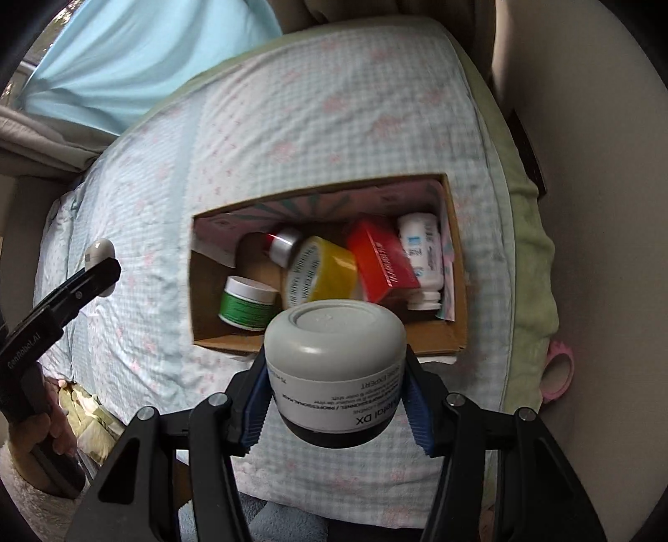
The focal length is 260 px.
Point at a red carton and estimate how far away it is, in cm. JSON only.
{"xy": [384, 262], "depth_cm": 25.1}
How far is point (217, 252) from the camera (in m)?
0.341
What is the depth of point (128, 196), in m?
0.524
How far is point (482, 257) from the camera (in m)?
0.282
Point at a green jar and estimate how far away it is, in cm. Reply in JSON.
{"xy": [246, 304], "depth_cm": 30.6}
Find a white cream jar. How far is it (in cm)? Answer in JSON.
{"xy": [336, 367], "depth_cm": 7.4}
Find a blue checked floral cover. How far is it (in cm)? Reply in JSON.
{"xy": [292, 137], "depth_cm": 37.6}
